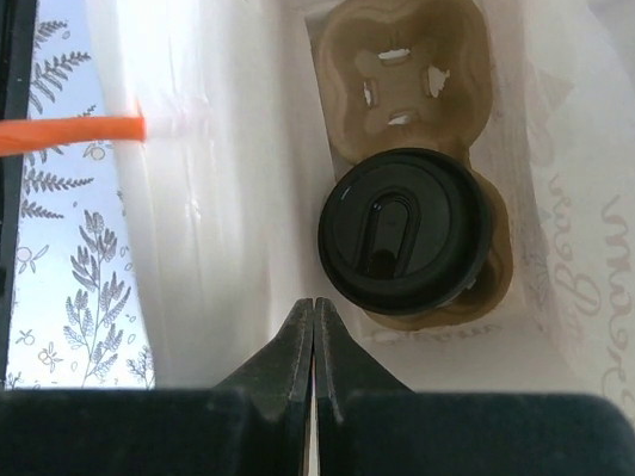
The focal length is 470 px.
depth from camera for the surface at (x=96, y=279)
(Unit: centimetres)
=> 29cm
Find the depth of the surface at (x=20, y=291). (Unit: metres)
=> 0.27m
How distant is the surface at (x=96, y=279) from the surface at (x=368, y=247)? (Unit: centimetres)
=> 18cm
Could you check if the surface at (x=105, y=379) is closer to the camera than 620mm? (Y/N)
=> Y
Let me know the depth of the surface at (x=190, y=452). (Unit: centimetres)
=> 3cm
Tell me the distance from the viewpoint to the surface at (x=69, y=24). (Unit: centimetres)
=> 27cm
